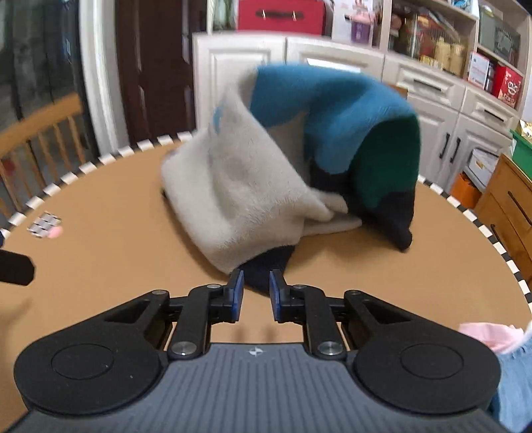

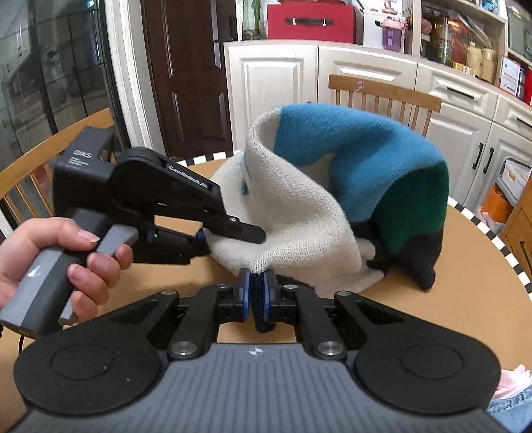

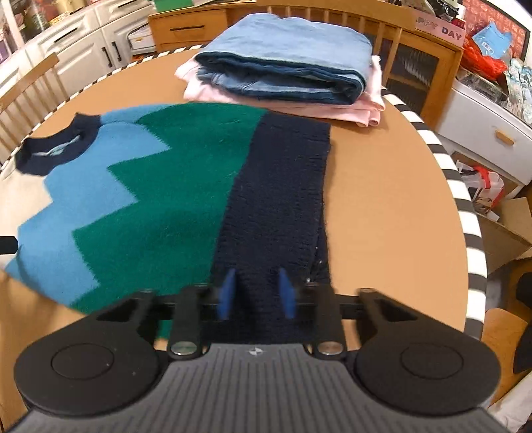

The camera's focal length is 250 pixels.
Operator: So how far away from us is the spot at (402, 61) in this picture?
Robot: ~0.554 m
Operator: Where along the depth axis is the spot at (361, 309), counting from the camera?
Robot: ~0.080 m
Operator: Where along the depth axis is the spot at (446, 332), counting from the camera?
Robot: ~0.053 m
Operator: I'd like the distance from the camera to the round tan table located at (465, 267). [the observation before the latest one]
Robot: ~0.272 m
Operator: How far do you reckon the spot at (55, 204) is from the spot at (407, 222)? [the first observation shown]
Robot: ~0.550 m
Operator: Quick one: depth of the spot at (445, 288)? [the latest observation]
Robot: ~0.174 m
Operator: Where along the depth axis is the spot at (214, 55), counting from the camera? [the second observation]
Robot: ~1.418 m
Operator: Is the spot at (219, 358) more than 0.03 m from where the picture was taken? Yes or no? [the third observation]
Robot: yes
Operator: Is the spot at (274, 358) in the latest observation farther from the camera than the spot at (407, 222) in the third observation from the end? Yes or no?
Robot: no
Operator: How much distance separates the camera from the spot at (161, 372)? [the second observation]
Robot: ~0.047 m
